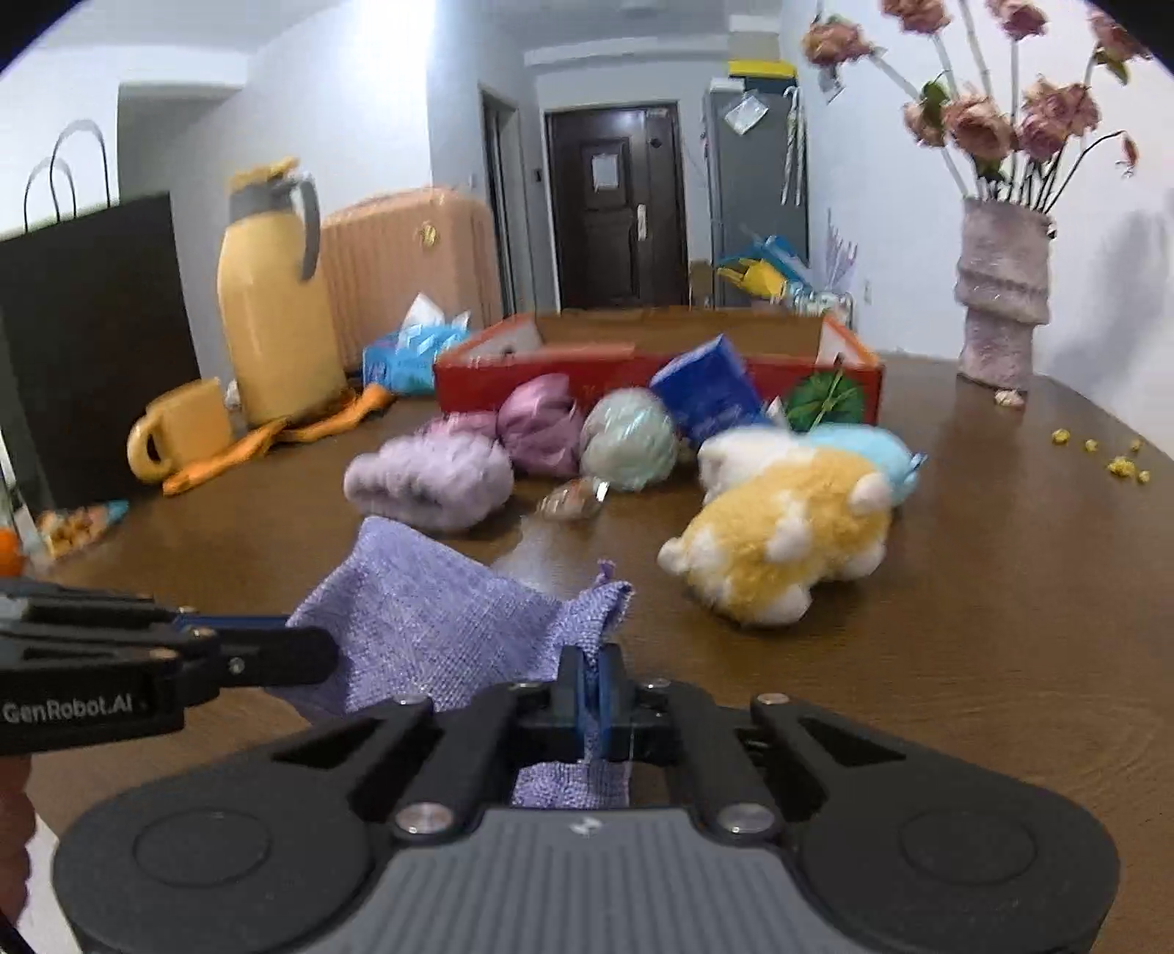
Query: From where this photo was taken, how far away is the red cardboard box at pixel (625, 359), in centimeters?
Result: 34.3 centimeters
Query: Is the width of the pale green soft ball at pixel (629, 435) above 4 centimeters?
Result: yep
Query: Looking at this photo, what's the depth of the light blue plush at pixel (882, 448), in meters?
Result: 0.281 meters
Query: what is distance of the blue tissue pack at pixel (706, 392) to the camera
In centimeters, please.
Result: 30.7 centimeters
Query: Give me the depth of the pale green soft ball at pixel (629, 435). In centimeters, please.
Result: 31.6 centimeters
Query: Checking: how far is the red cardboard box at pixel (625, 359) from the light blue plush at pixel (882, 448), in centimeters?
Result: 17.1 centimeters
